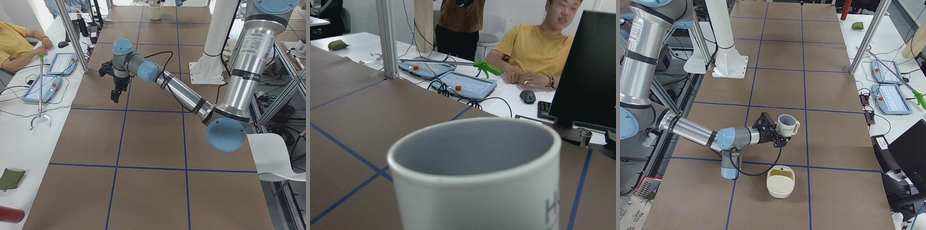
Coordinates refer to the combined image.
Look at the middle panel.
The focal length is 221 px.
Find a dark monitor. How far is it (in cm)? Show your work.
Location: (592, 71)
Endpoints: (582, 121), (597, 12)
Size in pixels = √((597 − 582)² + (121 − 12)²) = 110 px
Real size ≈ 32.2 cm
Depth = focal length × real size ÷ size in pixels = 221 × 32.2 ÷ 110 = 64.7 cm
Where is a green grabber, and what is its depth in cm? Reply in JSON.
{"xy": [485, 67], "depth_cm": 123.5}
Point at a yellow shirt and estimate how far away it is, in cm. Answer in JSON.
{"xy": [534, 48], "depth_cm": 138.4}
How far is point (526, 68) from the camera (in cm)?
138.9
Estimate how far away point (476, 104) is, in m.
0.920
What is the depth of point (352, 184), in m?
0.481
